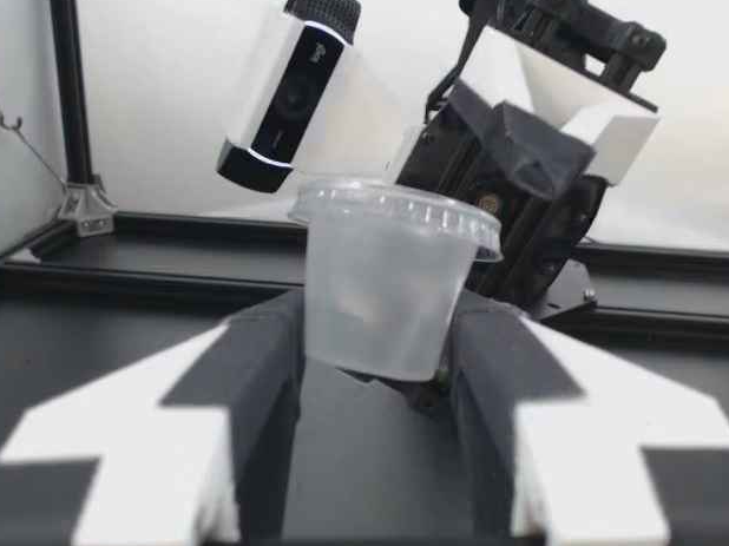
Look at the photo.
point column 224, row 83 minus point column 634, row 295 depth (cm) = 17.1
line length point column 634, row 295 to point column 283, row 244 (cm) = 35.0
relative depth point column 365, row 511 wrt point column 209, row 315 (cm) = -21.2
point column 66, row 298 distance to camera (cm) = 64.4
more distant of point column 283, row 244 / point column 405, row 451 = point column 283, row 244
